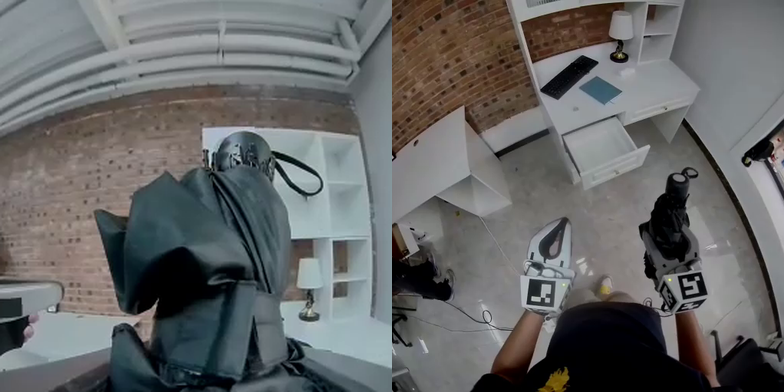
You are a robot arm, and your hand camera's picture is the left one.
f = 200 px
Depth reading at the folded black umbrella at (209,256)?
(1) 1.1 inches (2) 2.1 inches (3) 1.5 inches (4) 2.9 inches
4
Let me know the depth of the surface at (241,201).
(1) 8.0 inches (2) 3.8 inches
2
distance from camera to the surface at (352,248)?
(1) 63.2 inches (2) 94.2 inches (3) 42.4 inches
3
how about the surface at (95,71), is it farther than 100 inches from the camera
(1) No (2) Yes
1
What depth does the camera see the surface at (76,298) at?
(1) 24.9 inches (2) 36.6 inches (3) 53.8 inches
3
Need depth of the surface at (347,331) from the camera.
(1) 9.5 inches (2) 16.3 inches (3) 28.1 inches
3
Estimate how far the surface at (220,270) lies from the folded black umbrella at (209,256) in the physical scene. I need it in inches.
0.3 inches
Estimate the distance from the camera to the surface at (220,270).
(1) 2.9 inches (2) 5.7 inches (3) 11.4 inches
1
